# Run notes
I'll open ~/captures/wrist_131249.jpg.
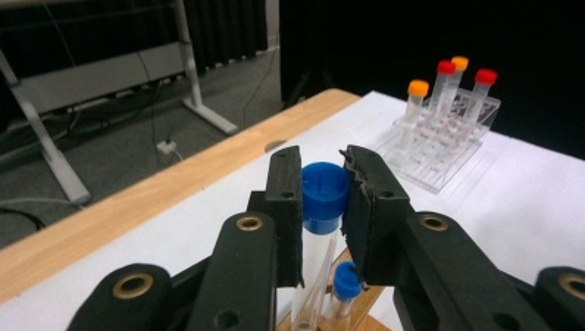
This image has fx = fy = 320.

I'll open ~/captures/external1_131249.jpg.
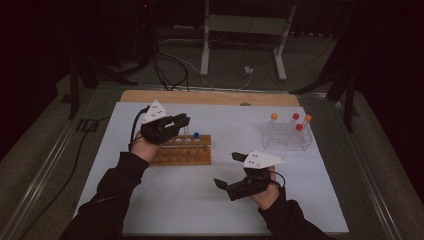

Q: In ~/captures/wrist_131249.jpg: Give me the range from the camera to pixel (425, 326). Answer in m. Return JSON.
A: {"estimate_m": 0.06}
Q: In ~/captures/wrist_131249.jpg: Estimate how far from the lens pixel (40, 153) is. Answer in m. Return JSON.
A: {"estimate_m": 1.55}
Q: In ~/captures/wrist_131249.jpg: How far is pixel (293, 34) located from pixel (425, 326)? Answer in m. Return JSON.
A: {"estimate_m": 1.53}
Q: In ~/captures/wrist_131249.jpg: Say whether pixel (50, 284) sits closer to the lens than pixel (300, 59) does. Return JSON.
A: {"estimate": true}
